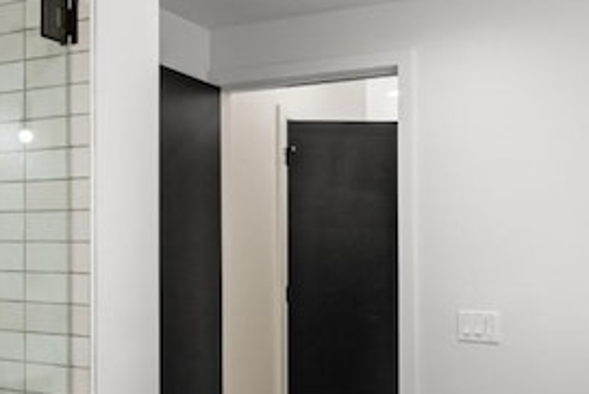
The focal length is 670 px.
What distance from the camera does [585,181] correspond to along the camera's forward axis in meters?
2.33

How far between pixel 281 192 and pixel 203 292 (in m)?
0.96

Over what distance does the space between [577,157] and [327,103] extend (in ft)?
6.76

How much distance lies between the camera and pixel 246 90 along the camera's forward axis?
321 cm

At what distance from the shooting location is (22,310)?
1.57 meters

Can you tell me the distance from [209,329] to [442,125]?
139cm

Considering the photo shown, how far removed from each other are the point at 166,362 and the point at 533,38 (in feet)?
6.22

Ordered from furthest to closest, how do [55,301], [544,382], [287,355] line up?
[287,355] > [544,382] > [55,301]

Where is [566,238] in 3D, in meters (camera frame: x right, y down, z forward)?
(1.00, 0.15, 2.35)

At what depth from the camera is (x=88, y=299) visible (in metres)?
1.50

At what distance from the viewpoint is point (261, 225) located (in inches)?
142

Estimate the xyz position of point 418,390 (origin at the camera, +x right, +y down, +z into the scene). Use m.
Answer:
(0.50, 0.78, 2.59)

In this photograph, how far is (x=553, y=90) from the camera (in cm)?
241

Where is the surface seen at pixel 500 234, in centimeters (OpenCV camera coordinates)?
(79, 14, 247)

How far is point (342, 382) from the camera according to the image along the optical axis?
373cm

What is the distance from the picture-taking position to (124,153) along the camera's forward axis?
5.21 ft

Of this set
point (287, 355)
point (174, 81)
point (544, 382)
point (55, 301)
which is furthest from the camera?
point (287, 355)

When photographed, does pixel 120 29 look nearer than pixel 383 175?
Yes

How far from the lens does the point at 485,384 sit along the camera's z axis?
2.45 metres

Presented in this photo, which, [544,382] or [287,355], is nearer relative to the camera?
[544,382]

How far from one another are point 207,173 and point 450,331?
1.31 metres

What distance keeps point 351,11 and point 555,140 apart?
1017 mm
